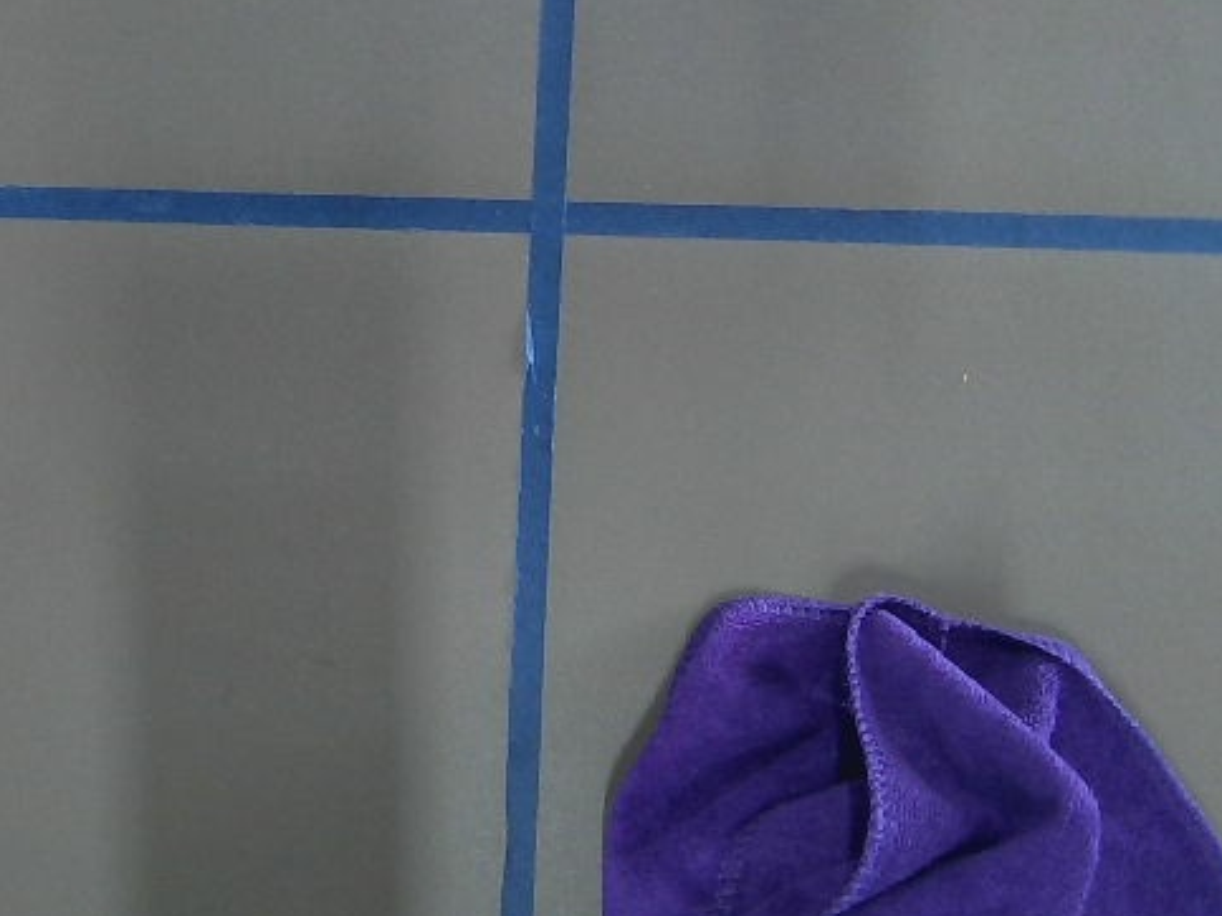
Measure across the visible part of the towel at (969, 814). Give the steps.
True size ≈ 17.2 cm
Edges: (611, 814), (1200, 814)
Size in pixels = 1200 - 611 = 589 px
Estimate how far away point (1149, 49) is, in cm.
33.7
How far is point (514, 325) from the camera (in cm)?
35.4
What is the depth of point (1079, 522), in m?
0.35
